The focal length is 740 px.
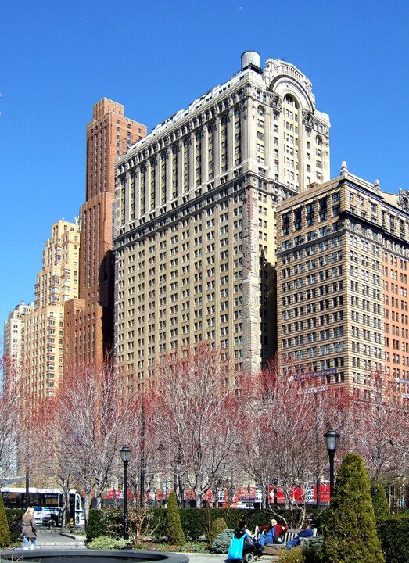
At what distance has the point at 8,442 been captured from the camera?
5966 centimetres

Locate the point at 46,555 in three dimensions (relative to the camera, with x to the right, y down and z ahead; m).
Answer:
(-5.10, 8.85, 23.89)

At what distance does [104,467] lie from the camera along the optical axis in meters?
53.8

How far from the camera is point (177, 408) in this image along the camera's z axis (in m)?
56.5

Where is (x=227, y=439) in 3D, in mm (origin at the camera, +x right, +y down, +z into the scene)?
(1676, 11259, 52844)

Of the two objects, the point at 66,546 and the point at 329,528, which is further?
the point at 66,546

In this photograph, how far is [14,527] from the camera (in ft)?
138

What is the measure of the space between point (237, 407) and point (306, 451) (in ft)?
64.6

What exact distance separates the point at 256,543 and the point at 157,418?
34.0 meters

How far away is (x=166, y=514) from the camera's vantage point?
125ft

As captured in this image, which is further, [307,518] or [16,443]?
[16,443]

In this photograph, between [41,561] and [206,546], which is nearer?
[41,561]

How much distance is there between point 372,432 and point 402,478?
25.2 feet

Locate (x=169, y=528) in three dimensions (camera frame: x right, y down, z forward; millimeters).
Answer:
(-1769, 12405, 37188)

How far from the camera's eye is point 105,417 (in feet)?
185

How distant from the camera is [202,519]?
39875 mm

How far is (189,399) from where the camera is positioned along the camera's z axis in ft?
183

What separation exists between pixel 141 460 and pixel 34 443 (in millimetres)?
15846

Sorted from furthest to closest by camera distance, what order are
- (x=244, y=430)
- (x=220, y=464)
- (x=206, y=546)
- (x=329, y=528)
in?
(x=244, y=430) → (x=220, y=464) → (x=206, y=546) → (x=329, y=528)

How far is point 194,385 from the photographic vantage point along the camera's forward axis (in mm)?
58312

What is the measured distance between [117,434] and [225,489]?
17.4 meters

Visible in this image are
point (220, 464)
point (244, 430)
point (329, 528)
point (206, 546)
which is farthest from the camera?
point (244, 430)

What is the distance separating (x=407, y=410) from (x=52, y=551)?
150ft
